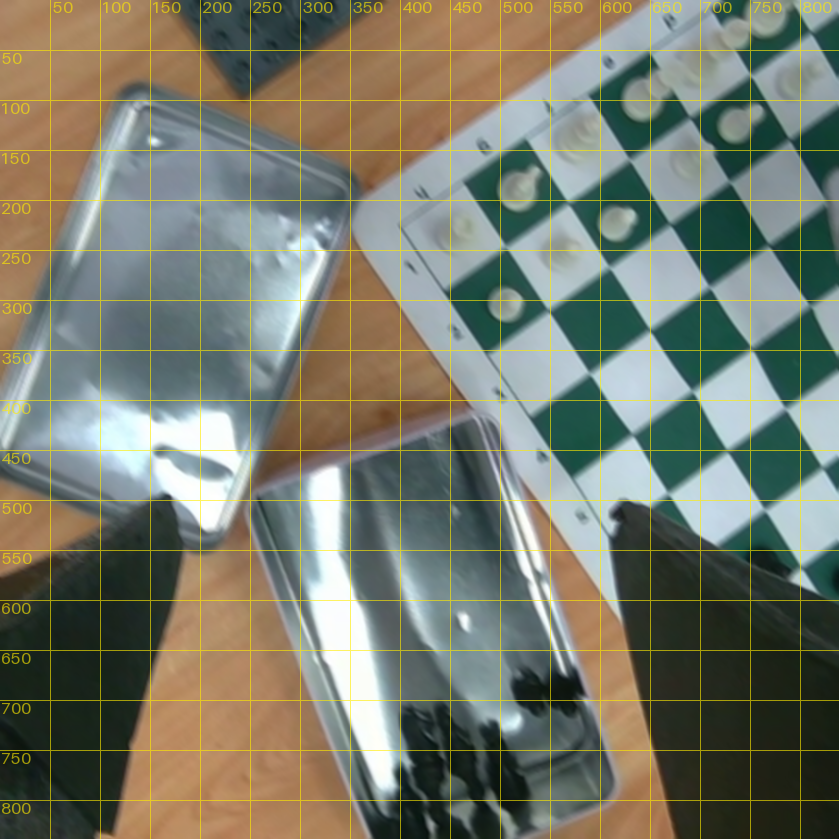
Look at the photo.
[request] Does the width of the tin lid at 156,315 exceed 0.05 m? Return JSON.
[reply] {"estimate": true}
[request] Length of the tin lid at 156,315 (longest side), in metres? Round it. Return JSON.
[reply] {"estimate_m": 0.20}
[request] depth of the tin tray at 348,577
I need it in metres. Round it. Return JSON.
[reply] {"estimate_m": 0.37}
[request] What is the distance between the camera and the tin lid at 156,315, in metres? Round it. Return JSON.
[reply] {"estimate_m": 0.35}
